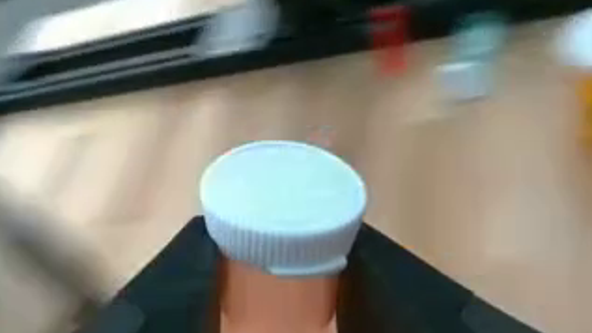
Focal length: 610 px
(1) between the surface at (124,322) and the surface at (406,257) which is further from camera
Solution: surface at (406,257)
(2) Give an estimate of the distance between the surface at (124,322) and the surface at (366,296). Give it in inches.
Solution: 1.4
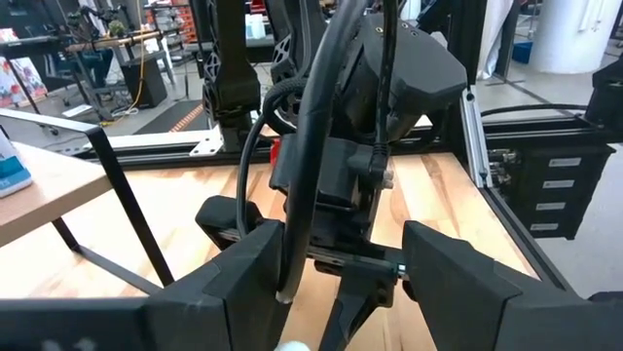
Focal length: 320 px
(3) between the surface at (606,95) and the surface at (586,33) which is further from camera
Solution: surface at (586,33)
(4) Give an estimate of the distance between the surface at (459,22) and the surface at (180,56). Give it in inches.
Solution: 197.3
